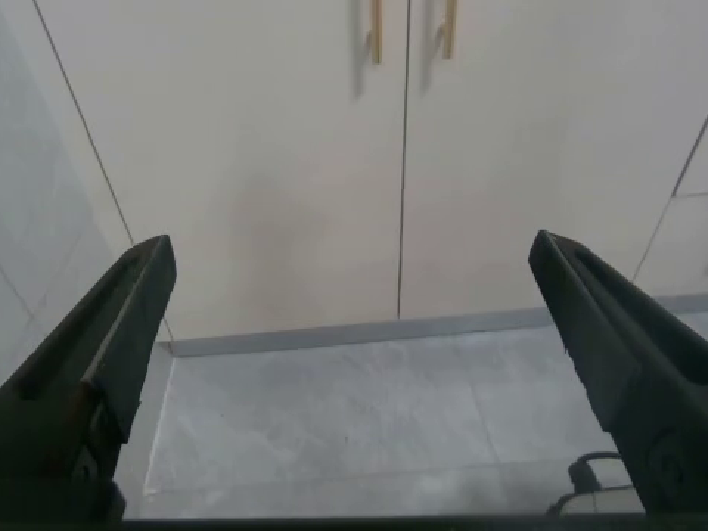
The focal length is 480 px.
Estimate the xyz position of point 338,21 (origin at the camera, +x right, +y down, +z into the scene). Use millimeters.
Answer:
(-19, -269, 531)

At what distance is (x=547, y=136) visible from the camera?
66.7cm

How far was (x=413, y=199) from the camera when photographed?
70.4 centimetres

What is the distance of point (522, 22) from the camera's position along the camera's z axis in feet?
1.855

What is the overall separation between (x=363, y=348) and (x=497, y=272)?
0.999ft

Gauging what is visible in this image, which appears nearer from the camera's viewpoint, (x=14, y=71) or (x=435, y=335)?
(x=14, y=71)

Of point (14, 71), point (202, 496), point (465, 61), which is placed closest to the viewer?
point (14, 71)

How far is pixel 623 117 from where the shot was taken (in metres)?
0.666

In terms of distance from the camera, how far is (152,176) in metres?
0.612

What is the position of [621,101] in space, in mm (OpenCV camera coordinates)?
(345, -213, 649)

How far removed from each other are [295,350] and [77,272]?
18.55 inches

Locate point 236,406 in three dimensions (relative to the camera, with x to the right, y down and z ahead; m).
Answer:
(-0.217, 0.257, 0.860)

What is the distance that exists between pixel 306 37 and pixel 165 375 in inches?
25.61

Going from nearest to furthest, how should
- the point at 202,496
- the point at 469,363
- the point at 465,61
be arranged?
1. the point at 465,61
2. the point at 202,496
3. the point at 469,363

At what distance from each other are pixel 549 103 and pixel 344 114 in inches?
10.45

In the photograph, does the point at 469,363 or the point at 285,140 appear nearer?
the point at 285,140

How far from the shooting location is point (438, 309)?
0.860 meters

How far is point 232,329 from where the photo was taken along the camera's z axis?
2.678ft

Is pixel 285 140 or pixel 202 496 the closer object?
pixel 285 140

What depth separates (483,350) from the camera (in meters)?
0.959

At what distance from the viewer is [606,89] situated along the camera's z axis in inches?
25.01

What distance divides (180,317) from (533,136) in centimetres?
60.1

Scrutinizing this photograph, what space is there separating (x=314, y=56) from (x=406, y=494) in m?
0.639
